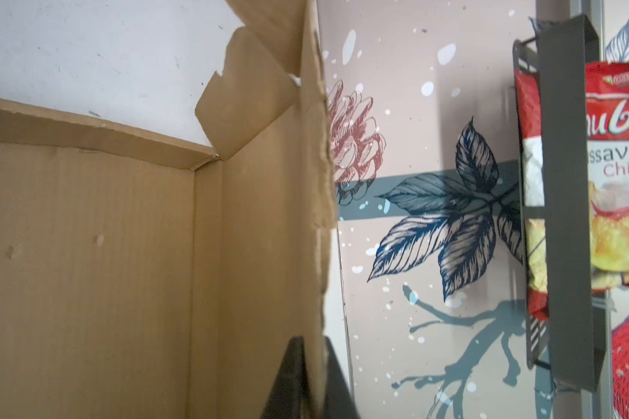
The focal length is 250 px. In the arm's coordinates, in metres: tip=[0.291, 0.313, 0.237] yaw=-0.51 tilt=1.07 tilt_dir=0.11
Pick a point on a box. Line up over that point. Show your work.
Box: pixel (89, 257)
Where the gripper would land: (114, 286)
Offset right in the picture ≈ -0.014 m
Offset up in the picture ≈ 0.022 m
Picture right, in the arm's axes = (cos(yaw), sin(yaw)) = (cos(-0.51), sin(-0.51)) = (0.873, -0.488)
Picture up, in the arm's axes = (-sin(yaw), cos(yaw)) = (0.488, 0.873)
Move = offset right × picture right + offset up × picture up = -0.014 × (0.873, -0.488) + 0.022 × (0.488, 0.873) = (-0.001, 0.026) m
New position = tip + move = (0.291, 0.313) + (-0.001, 0.026) = (0.290, 0.339) m
Length of the move = √((-0.001)² + 0.026²) = 0.026 m
Already lined up (within 0.02 m)? 0.026 ≥ 0.02, so no
